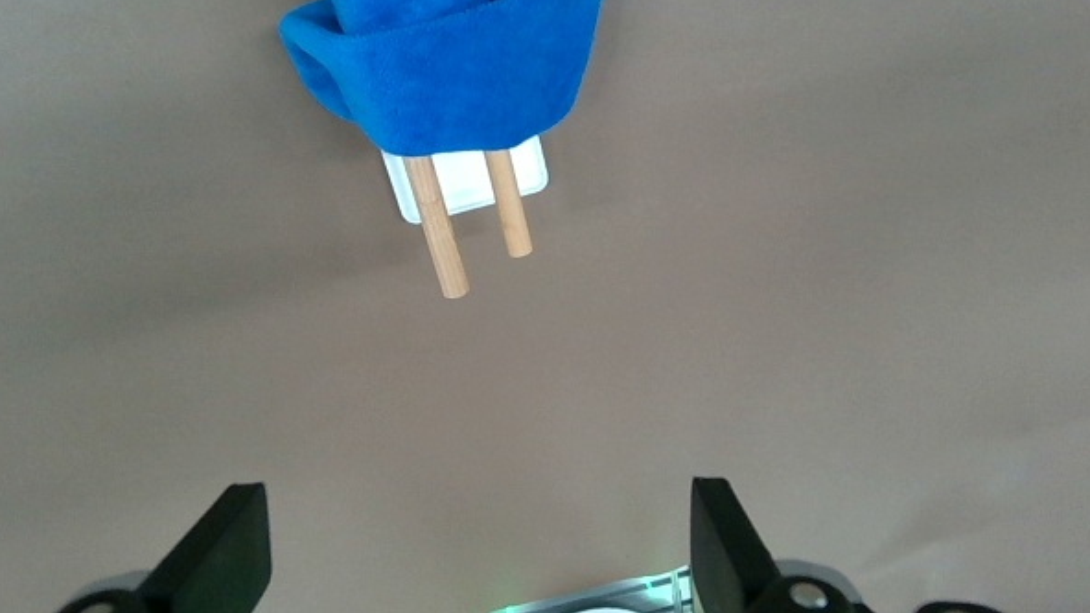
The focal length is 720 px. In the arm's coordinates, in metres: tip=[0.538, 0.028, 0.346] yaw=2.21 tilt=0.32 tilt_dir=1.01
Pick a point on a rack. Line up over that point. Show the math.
Rack: at (431, 201)
Going straight down, the gripper lands at: (451, 124)
Gap right in the image ≈ -0.013 m
Gap up in the image ≈ -0.008 m
Image right, in the arm's axes = (cos(yaw), sin(yaw)) = (cos(2.21), sin(2.21)) = (-0.597, 0.803)
Image up, in the arm's axes = (-sin(yaw), cos(yaw)) = (-0.803, -0.597)
Move = gap right × image right + gap up × image up = -0.013 × (-0.597, 0.803) + (-0.008) × (-0.803, -0.597) = (0.014, -0.006) m
Goal = tip + move = (0.538, 0.028) + (0.014, -0.006) = (0.552, 0.022) m
Length of the move = √(0.014² + (-0.006)²) = 0.015 m
Lined up before the move (within 0.02 m)? 0.015 < 0.02, so yes
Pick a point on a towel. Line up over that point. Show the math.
Towel: at (442, 30)
Going straight down, the gripper lands at: (451, 124)
Gap right in the image ≈ -0.003 m
Gap up in the image ≈ 0.080 m
Image right, in the arm's axes = (cos(yaw), sin(yaw)) = (cos(2.21), sin(2.21)) = (-0.597, 0.803)
Image up, in the arm's axes = (-sin(yaw), cos(yaw)) = (-0.803, -0.597)
Move = gap right × image right + gap up × image up = -0.003 × (-0.597, 0.803) + 0.080 × (-0.803, -0.597) = (-0.062, -0.050) m
Goal = tip + move = (0.538, 0.028) + (-0.062, -0.050) = (0.476, -0.022) m
Length of the move = √((-0.062)² + (-0.050)²) = 0.080 m
Lined up before the move (within 0.02 m)? 0.080 ≥ 0.02, so no
